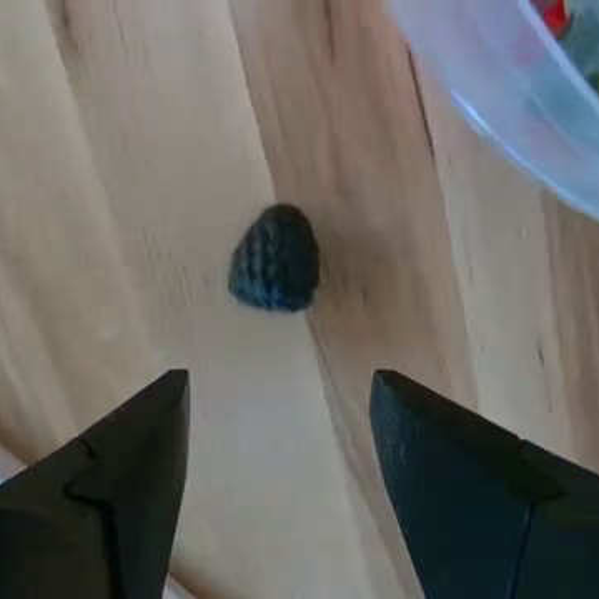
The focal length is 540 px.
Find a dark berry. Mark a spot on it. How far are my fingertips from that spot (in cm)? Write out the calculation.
Where the fingertips would meet: pixel (292, 401), depth ≈ 11.0 cm
Dark berry: pixel (275, 258), depth ≈ 13.4 cm
Ahead = object depth - fingertip depth = 13.4 - 11.0 = 2.4 cm
Right of the fingertips ≈ -0.2 cm
Down from the fingertips ≈ -3.1 cm
Total distance = √(ahead² + right² + down²) = √(2.4² + (-0.2)² + (-3.1)²) = 3.9 cm
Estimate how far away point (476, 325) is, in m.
0.157
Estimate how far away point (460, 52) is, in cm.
14.1
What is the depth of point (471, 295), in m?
0.156
